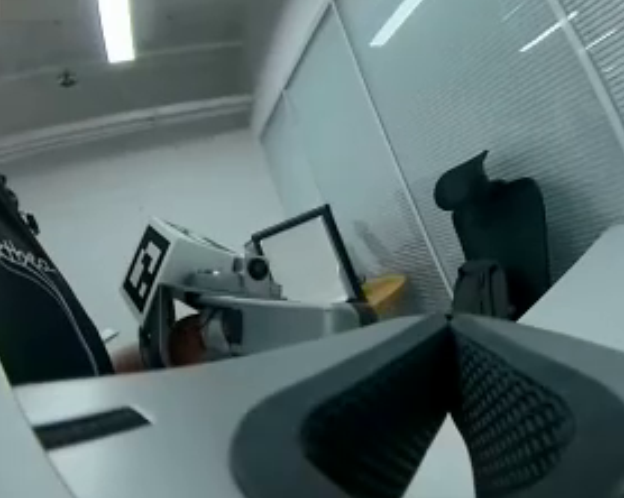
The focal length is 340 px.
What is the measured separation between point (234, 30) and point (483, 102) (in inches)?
140.65

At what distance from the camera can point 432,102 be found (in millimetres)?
1363

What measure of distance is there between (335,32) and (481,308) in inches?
72.20

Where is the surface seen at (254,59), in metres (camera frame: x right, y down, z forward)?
(-0.733, -1.942, 3.449)

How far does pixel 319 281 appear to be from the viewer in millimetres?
1651

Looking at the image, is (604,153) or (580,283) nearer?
(580,283)

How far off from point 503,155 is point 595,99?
0.445 metres

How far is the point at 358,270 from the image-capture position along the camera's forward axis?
2.758 meters

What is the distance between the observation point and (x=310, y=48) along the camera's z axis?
226.7 cm

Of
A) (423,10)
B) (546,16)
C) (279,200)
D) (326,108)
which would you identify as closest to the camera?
(546,16)

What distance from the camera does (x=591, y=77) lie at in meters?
0.662

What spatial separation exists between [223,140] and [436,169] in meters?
3.262

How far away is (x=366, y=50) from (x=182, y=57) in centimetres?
292.8

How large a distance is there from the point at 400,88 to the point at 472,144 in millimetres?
529

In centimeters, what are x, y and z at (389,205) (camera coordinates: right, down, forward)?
(44.5, -25.1, 199.4)

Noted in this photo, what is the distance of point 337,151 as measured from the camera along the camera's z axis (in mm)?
2366

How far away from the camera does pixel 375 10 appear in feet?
4.879

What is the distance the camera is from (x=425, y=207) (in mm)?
1698

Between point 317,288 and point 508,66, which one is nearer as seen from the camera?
point 508,66

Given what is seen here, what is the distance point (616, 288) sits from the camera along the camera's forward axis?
499mm

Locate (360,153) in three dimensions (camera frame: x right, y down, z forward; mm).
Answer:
(280, -590, 2096)

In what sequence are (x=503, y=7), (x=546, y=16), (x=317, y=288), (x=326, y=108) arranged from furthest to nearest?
(x=326, y=108)
(x=317, y=288)
(x=503, y=7)
(x=546, y=16)
